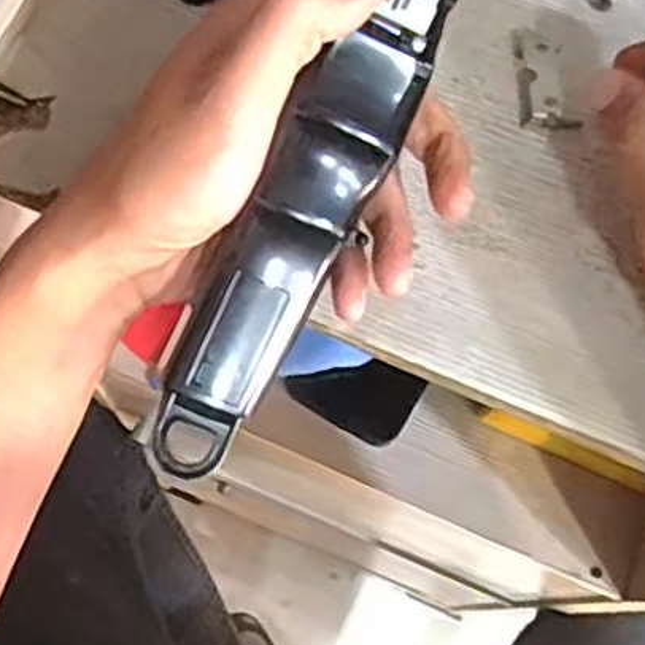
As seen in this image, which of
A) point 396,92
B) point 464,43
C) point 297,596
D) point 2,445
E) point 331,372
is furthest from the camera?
point 297,596

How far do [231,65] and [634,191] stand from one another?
0.439 feet

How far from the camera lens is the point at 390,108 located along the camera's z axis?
11.36 inches

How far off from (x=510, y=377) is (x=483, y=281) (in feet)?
0.119

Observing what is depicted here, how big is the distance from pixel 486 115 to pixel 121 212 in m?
0.158

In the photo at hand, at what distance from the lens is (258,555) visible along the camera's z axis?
1.148m

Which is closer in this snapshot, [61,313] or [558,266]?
[61,313]

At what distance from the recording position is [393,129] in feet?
0.964

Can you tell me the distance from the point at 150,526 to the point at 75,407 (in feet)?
1.514

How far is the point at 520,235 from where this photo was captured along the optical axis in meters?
0.352

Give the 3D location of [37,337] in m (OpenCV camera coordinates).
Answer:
(-0.095, 0.005, 0.307)

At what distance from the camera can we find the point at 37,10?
14.32 inches

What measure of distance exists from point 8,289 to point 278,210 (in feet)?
0.301

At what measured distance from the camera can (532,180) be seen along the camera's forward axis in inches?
14.05

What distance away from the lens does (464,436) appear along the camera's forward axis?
23.67 inches

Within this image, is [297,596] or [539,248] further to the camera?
[297,596]

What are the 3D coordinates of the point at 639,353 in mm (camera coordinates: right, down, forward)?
(113, 11, 343)

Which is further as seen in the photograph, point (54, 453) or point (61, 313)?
point (54, 453)

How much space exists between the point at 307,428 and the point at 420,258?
0.264 m

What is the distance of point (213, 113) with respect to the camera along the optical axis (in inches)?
10.52

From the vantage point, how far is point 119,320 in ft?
1.057

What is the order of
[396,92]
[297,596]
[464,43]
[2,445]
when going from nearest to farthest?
[396,92], [2,445], [464,43], [297,596]

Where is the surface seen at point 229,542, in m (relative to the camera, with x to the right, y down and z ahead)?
(-0.114, 0.269, 1.155)
